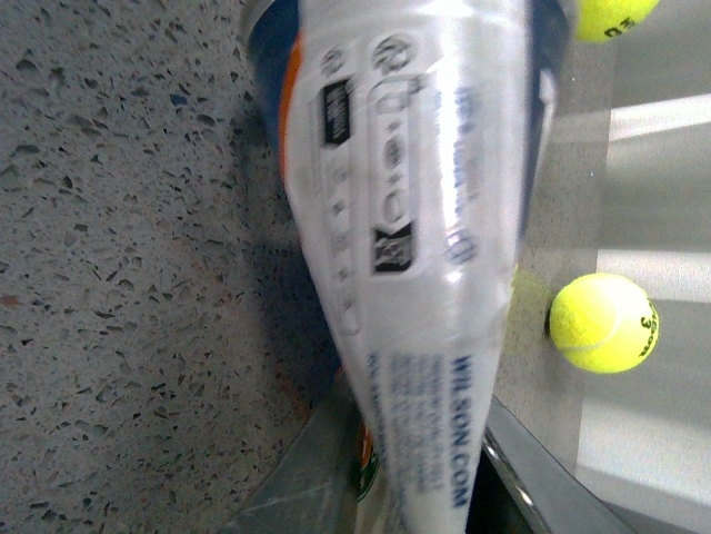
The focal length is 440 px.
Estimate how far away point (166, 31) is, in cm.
10.2
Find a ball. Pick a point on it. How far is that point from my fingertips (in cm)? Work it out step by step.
Where the fingertips would meet: at (390, 372), depth ≈ 10.0 cm
Ball: at (603, 317), depth ≈ 27.8 cm
Ahead = object depth - fingertip depth = 27.8 - 10.0 = 17.8 cm
Right of the fingertips ≈ 14.9 cm
Down from the fingertips ≈ 0.6 cm
Total distance = √(ahead² + right² + down²) = √(17.8² + 14.9² + 0.6²) = 23.2 cm
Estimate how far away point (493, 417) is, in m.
0.076
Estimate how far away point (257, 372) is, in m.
0.126
